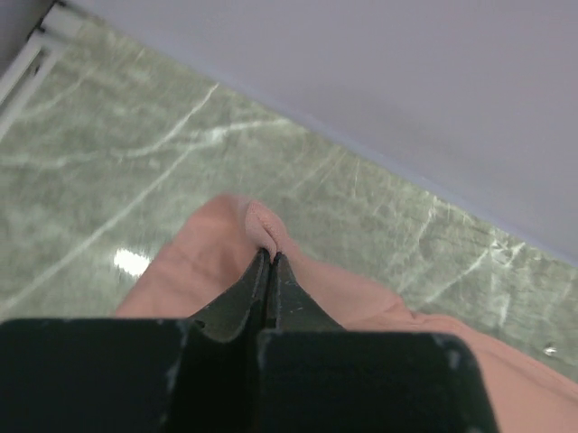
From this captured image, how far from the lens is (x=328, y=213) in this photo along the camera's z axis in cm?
30.5

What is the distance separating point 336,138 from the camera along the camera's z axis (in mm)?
317

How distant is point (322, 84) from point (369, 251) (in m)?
0.144

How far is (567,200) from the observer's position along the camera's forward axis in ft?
0.900

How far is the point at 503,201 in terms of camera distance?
12.29 inches

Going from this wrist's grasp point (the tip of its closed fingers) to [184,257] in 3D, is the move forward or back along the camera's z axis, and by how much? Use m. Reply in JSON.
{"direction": "forward", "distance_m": 0.125}

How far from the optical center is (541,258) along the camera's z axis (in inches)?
13.86

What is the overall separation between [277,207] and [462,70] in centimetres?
16.2

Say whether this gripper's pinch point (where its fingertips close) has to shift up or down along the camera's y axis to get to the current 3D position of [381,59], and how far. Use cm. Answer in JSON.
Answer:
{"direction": "up", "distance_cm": 11.8}

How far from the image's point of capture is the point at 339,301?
0.962 ft

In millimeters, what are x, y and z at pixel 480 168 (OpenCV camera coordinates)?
(155, -41, 283)

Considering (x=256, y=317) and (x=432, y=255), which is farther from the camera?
(x=432, y=255)

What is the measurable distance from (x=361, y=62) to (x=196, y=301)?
209mm

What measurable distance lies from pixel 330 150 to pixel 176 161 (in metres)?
0.132

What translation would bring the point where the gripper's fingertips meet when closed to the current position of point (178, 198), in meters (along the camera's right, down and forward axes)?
(-0.079, -0.033, 0.127)

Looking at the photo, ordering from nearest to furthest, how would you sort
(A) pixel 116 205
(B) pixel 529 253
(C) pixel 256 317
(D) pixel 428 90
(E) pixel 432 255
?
(C) pixel 256 317 → (D) pixel 428 90 → (A) pixel 116 205 → (E) pixel 432 255 → (B) pixel 529 253

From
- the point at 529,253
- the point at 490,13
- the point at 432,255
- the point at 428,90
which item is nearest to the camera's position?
the point at 490,13

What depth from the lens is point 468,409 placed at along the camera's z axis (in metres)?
0.029

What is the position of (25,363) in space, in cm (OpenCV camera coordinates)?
(-2.4, 1.3, 3.2)

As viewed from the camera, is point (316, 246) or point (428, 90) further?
point (316, 246)

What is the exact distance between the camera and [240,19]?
239 mm

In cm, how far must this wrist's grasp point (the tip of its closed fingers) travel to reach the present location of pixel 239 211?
13.9

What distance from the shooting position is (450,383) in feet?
0.100

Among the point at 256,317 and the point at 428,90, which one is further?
the point at 428,90

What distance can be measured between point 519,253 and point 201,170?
31.4cm

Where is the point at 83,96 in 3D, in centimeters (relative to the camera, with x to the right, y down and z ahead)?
(-15.9, -9.5, 27.2)

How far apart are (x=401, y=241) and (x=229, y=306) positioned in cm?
25.6
